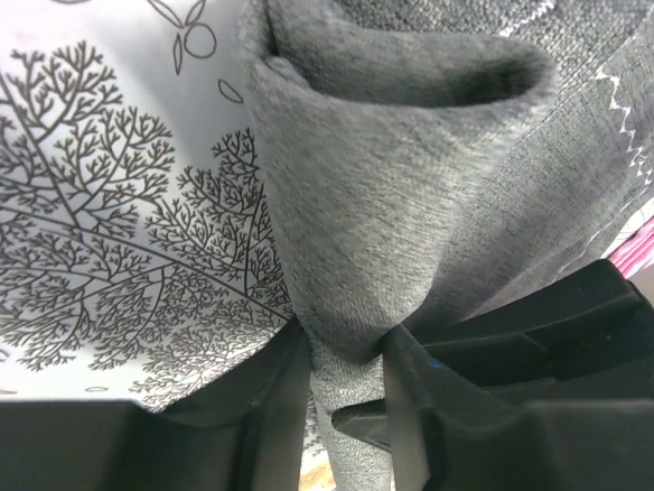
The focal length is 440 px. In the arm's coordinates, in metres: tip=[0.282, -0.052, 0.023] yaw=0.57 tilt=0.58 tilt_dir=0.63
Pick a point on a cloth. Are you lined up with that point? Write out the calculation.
Cloth: at (464, 150)
Spot straight below the gripper: (345, 326)
Offset right in the image ≈ 0.009 m
Offset up in the image ≈ 0.080 m
Image right, in the arm's axes = (cos(yaw), sin(yaw)) = (cos(0.57), sin(0.57)) = (0.842, 0.540)
Image up, in the arm's axes = (-sin(yaw), cos(yaw)) = (-0.540, 0.842)
Move = offset right × image right + offset up × image up = 0.009 × (0.842, 0.540) + 0.080 × (-0.540, 0.842) = (-0.036, 0.072) m
New position = tip + move = (0.282, -0.052) + (-0.036, 0.072) = (0.246, 0.020) m
Length of the move = √((-0.036)² + 0.072²) = 0.080 m
Lined up (within 0.02 m)? 0.080 ≥ 0.02, so no
